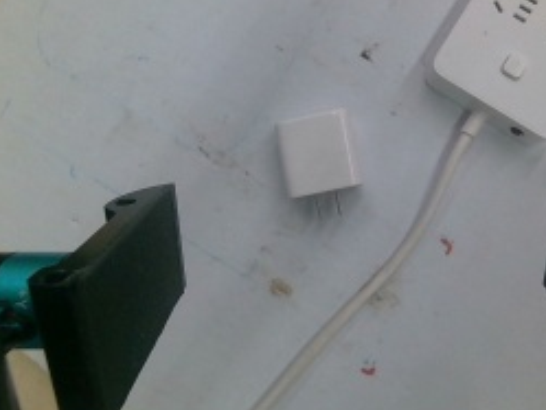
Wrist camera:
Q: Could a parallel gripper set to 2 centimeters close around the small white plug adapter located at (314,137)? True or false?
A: False
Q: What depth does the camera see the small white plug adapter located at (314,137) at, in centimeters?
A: 28.7
